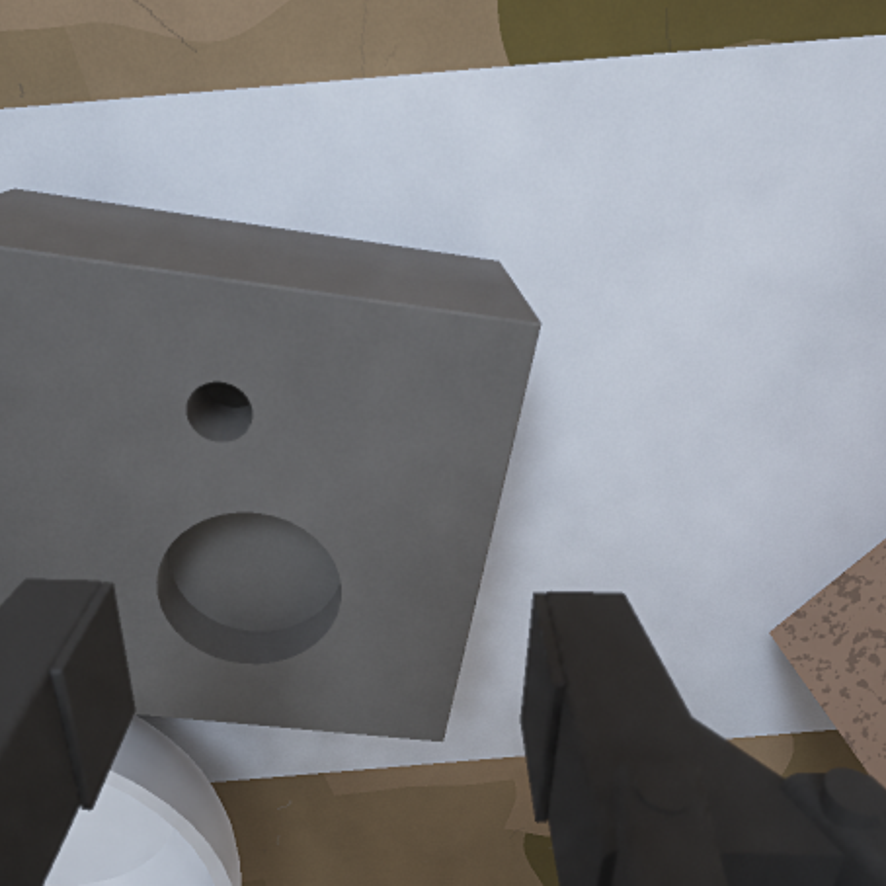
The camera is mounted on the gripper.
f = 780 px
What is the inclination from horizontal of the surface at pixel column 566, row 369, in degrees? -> 0 degrees
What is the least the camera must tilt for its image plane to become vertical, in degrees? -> 64 degrees
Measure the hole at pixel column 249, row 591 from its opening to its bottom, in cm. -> 1 cm
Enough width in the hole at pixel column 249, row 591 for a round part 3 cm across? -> Yes
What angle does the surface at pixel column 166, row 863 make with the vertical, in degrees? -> 52 degrees
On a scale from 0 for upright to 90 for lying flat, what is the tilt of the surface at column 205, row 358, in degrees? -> 90 degrees
